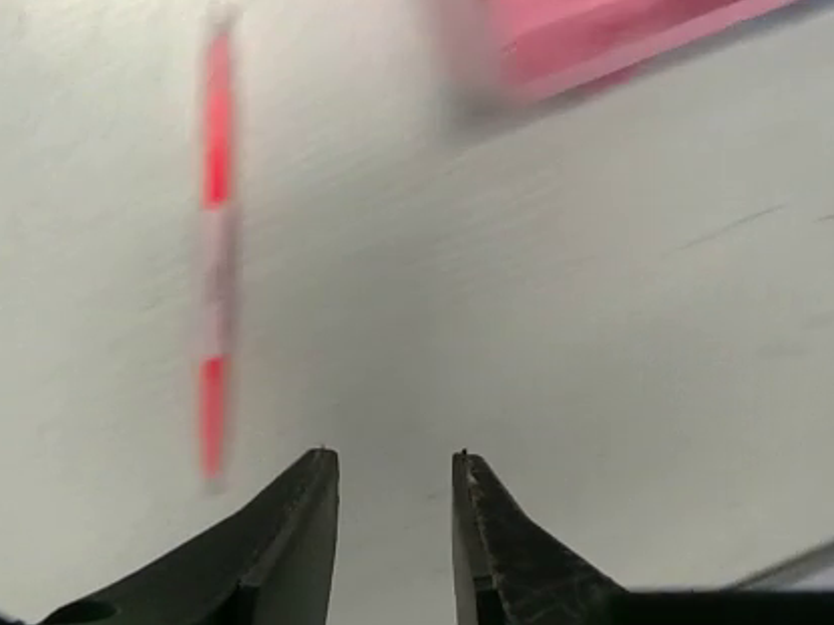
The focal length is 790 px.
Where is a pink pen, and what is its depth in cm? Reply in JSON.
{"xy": [220, 212], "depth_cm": 23.7}
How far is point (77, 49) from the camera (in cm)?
21.5
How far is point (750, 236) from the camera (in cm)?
27.0
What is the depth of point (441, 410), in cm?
27.8
